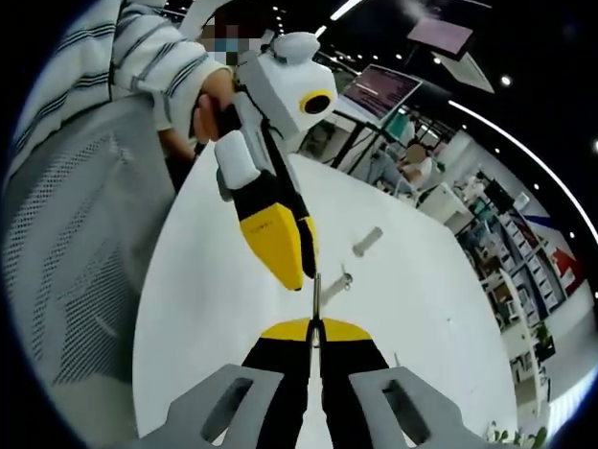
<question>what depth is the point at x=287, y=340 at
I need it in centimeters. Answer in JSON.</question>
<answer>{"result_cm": 8.3}</answer>
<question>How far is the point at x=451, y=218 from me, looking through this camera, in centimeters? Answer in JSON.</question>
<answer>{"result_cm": 297.9}</answer>
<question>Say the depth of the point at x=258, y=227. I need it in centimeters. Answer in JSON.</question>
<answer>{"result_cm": 11.5}</answer>
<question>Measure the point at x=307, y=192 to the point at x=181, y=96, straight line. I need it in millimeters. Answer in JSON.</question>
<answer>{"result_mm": 329}</answer>
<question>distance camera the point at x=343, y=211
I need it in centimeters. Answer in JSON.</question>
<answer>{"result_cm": 44.9}</answer>
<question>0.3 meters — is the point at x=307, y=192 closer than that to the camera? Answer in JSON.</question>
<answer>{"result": false}</answer>
